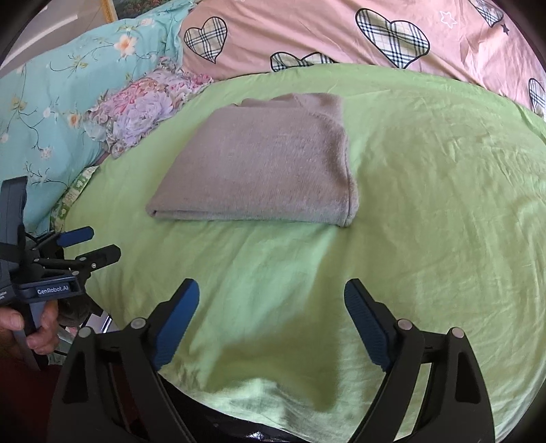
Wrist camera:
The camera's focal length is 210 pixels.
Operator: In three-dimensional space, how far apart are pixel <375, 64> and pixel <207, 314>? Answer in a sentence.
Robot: The vector from pixel <375, 64> to pixel <207, 314> has a length of 65.4 cm.
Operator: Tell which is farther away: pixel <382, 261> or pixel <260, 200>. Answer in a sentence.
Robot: Comparing how far pixel <382, 261> and pixel <260, 200> are from the camera, the farther is pixel <260, 200>.
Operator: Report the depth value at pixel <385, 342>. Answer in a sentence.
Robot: As far as I can tell, pixel <385, 342> is 6.2 cm from the camera.
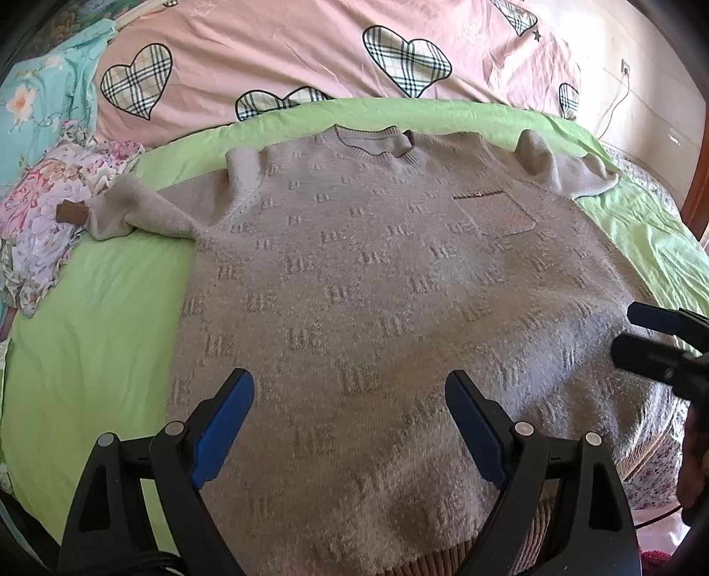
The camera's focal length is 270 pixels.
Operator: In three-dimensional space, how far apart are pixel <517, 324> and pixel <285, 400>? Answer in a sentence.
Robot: The vector from pixel <517, 324> to pixel <285, 400> has a length of 16.2 cm.
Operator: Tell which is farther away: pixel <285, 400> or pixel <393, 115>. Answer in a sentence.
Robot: Comparing how far pixel <285, 400> and pixel <393, 115> are from the camera, the farther is pixel <393, 115>.
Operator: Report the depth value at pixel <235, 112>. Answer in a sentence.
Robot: As far as I can tell, pixel <235, 112> is 44.2 cm from the camera.
